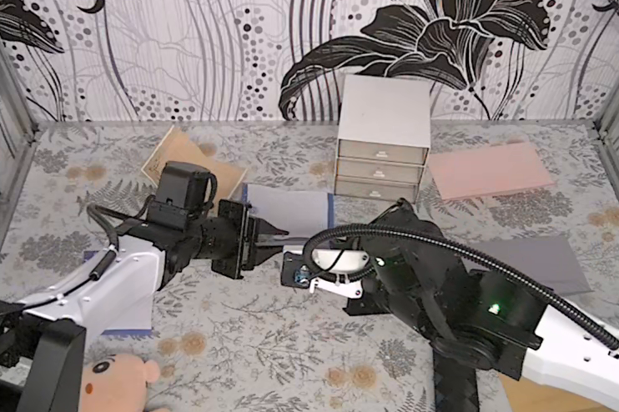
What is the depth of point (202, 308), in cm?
97.9
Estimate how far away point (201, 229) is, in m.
0.77
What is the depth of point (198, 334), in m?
0.94
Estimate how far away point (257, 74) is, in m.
1.19
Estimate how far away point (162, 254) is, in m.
0.65
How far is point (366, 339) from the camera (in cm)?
94.3
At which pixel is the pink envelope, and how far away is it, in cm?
(491, 168), 116.1 cm
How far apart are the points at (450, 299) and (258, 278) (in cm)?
50.6
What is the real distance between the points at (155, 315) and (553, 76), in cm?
86.9
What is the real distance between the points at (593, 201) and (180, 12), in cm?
82.1
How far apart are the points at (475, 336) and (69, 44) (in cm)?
90.8
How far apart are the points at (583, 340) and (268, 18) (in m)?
0.78
